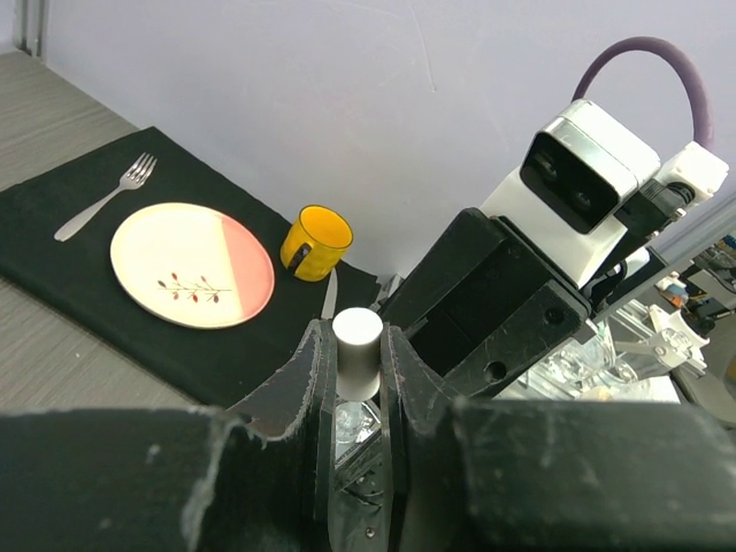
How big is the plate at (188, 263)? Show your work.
Physical size ≈ 20.6 cm
Edges: (113, 239), (271, 292)
Size in pixels = √((271 - 113)² + (292 - 239)²) = 167 px
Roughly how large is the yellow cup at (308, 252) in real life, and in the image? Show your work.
Physical size ≈ 11.1 cm
Edges: (294, 274), (335, 213)
Size in pixels = √((335 - 294)² + (274 - 213)²) = 73 px
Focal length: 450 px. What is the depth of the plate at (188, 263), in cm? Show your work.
Depth = focal length · physical size / size in pixels = 450 · 20.6 / 167 = 55.5 cm
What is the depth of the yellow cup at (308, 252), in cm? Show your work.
Depth = focal length · physical size / size in pixels = 450 · 11.1 / 73 = 68.4 cm
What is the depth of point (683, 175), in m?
0.169
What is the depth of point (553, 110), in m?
0.604
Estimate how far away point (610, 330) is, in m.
1.163
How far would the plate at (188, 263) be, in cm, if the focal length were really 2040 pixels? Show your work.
Depth = focal length · physical size / size in pixels = 2040 · 20.6 / 167 = 251.6 cm
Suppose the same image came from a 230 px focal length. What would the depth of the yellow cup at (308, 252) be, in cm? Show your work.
Depth = focal length · physical size / size in pixels = 230 · 11.1 / 73 = 35.0 cm
